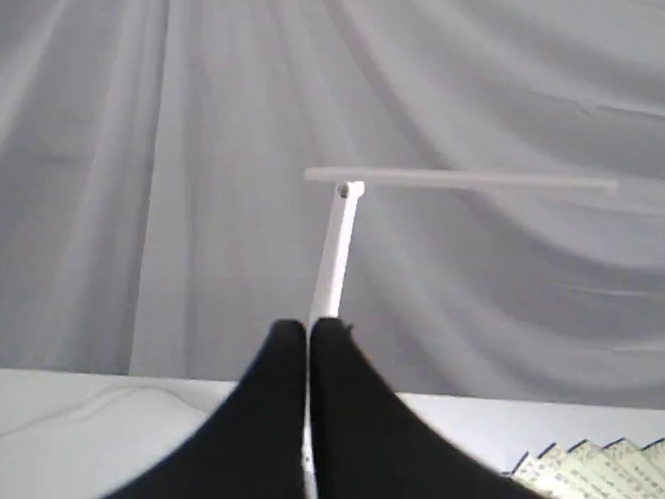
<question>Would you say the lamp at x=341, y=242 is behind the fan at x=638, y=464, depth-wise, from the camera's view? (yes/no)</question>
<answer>No.</answer>
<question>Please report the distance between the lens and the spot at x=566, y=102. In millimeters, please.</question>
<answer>Roughly 1597 mm.</answer>
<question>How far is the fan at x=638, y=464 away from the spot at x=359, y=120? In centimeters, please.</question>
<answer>Close to 97.7 cm.</answer>
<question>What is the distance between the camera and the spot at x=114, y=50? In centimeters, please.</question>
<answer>About 135.7 cm.</answer>
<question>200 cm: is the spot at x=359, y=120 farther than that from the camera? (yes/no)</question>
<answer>No.</answer>
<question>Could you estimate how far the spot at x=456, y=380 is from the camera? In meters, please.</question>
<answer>I'd say 1.775 m.</answer>
